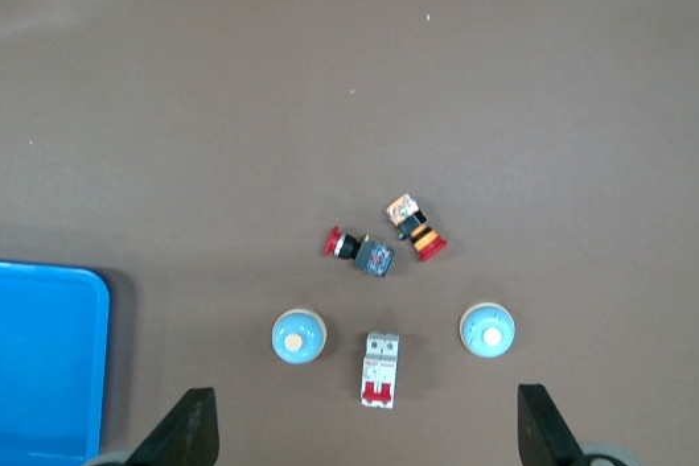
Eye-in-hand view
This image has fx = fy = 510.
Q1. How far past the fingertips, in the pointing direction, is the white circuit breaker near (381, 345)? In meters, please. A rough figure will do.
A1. 0.40 m

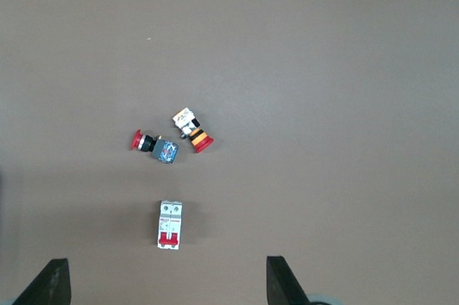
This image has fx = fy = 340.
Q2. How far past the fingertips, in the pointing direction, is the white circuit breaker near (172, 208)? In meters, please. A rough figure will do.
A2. 0.39 m

